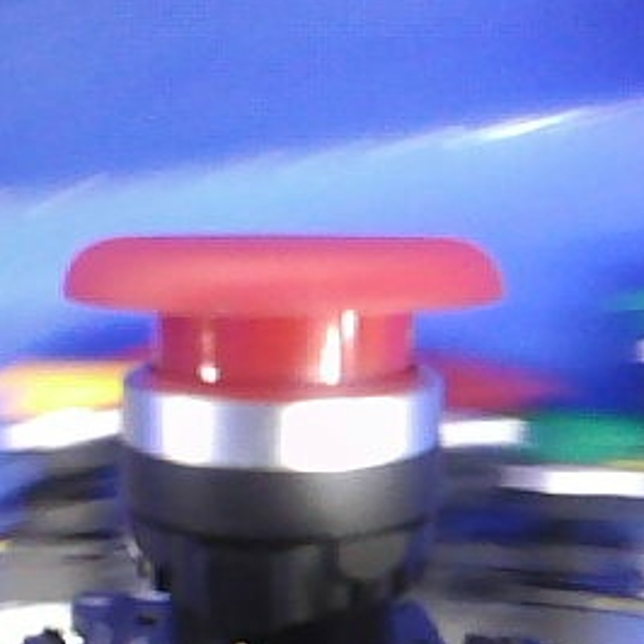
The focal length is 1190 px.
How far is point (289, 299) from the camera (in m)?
0.092
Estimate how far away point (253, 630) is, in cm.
10.1
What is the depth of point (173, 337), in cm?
10.2
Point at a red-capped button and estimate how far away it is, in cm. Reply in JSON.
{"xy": [265, 315], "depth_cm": 9.3}
